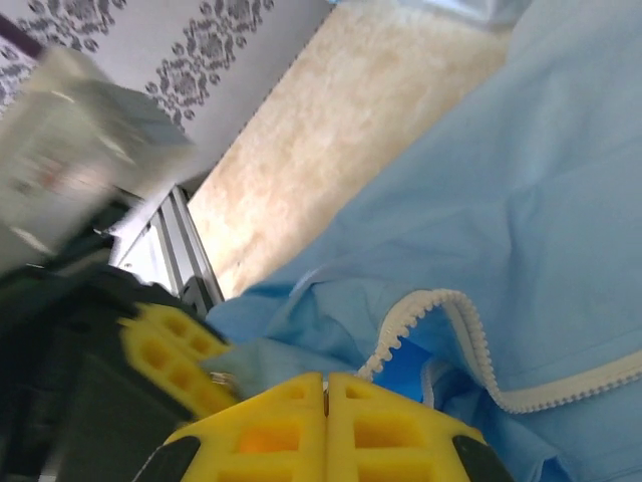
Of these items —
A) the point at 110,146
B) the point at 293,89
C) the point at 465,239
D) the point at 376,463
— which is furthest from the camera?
the point at 293,89

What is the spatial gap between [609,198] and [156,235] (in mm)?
524

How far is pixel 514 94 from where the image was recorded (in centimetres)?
19.9

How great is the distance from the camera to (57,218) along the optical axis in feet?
0.328

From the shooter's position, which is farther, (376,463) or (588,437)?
(588,437)

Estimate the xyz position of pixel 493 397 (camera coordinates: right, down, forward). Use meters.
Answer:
(0.069, 0.061, 0.156)

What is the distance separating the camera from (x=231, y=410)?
73 millimetres

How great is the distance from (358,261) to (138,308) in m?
0.125

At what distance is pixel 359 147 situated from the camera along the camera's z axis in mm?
331

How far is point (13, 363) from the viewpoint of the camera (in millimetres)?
104

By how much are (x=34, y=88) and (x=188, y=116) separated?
0.489 metres

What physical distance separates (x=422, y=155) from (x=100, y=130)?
17.7 cm

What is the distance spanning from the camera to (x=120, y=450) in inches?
4.32

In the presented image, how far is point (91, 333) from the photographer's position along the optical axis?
0.118m

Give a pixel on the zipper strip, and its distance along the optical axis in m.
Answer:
(577, 388), 0.150 m

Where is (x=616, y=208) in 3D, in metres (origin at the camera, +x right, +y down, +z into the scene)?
(0.121, -0.015, 0.159)

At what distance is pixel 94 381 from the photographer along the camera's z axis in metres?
0.109
